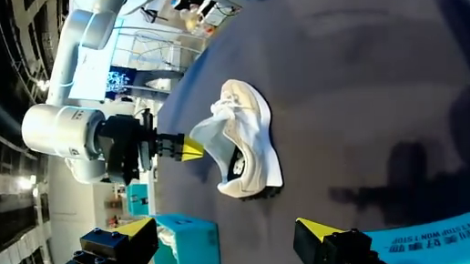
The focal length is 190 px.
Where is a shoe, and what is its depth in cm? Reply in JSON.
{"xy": [234, 136], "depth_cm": 35.4}
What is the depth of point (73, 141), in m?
0.246
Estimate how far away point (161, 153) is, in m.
0.328
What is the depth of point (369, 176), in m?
0.230
